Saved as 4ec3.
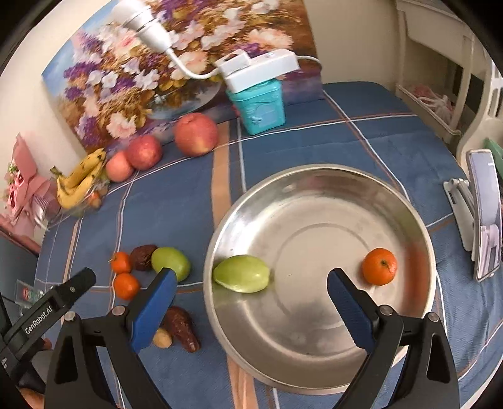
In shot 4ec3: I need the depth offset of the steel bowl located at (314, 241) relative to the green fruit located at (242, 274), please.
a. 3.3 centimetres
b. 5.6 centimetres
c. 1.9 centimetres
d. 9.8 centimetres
a. 3.3 centimetres
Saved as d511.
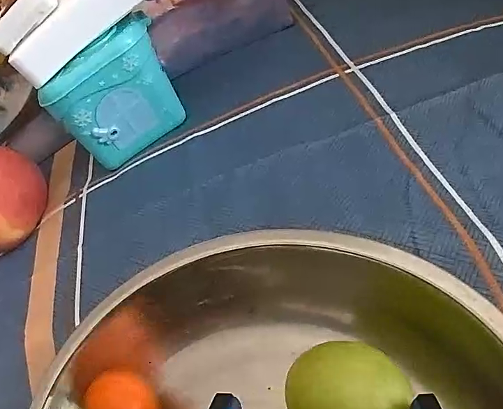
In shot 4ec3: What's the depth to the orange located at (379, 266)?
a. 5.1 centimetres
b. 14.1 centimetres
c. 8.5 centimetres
b. 14.1 centimetres
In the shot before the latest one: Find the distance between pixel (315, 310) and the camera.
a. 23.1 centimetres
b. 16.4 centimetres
b. 16.4 centimetres
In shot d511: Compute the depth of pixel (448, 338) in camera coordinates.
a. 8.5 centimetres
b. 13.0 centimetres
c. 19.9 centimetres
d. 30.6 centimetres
b. 13.0 centimetres
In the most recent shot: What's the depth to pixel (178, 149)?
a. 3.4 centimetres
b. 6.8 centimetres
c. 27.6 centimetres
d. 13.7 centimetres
c. 27.6 centimetres
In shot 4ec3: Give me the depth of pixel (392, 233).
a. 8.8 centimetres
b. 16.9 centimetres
b. 16.9 centimetres
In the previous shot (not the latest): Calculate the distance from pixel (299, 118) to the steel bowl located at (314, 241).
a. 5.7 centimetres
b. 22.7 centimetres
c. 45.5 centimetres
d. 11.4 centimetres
b. 22.7 centimetres
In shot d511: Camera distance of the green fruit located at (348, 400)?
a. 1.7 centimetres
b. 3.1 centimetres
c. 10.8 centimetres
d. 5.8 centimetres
c. 10.8 centimetres
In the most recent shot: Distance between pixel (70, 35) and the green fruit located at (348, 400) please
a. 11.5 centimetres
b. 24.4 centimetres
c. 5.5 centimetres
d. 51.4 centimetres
b. 24.4 centimetres
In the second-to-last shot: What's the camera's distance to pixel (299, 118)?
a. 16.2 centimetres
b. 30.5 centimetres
b. 30.5 centimetres
